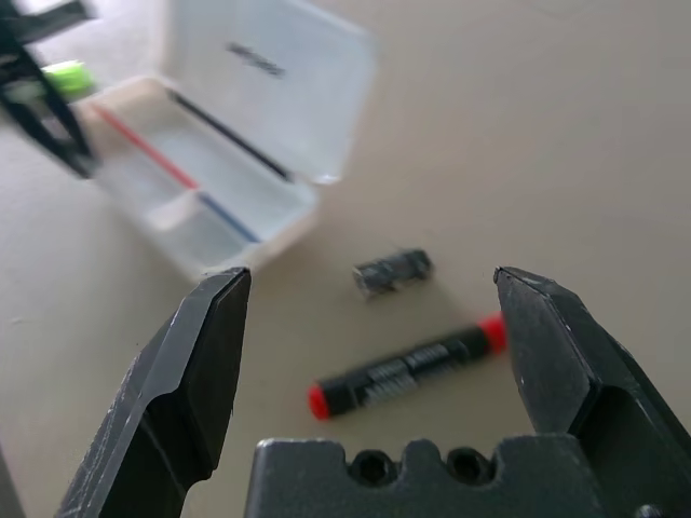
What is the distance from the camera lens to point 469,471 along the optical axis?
0.061 m

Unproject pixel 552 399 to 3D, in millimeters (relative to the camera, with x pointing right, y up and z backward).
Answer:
(44, -29, -88)

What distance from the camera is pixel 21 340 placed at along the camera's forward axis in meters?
0.233

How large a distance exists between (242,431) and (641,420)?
172 millimetres

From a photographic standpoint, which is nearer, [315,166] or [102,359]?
[102,359]

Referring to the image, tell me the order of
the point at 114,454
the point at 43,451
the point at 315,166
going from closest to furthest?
the point at 114,454
the point at 43,451
the point at 315,166

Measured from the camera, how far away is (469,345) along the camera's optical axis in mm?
206

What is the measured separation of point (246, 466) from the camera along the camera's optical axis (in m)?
0.192

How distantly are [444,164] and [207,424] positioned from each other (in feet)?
0.867

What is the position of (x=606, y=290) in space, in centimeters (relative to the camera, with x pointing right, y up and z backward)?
(15.2, -1.8, -24.0)

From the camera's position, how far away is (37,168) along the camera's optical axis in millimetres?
318

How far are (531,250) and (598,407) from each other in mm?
198

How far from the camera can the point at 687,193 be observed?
11.12 inches

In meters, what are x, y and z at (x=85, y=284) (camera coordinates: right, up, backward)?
(-0.152, -0.015, -0.253)

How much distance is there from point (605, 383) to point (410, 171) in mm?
247

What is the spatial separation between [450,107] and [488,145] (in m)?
0.053

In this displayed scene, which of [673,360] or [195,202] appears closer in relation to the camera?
[673,360]

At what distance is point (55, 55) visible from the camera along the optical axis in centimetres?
41.6

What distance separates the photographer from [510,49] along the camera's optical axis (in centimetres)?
40.2

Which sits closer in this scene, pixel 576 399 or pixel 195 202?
pixel 576 399

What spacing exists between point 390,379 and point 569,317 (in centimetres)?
11.8

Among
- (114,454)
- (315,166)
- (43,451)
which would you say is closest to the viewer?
(114,454)

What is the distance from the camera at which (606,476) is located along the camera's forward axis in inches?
2.98
